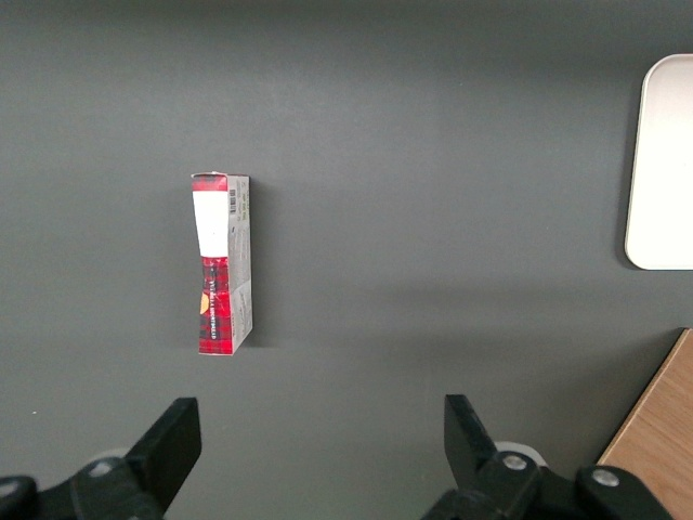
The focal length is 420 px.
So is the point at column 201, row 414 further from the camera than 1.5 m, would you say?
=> No.
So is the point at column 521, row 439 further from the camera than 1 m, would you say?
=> No.
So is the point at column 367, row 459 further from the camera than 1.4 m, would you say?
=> No.
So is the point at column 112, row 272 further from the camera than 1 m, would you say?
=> No.
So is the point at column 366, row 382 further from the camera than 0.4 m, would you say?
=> Yes.
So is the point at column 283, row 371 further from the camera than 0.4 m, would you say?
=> Yes.
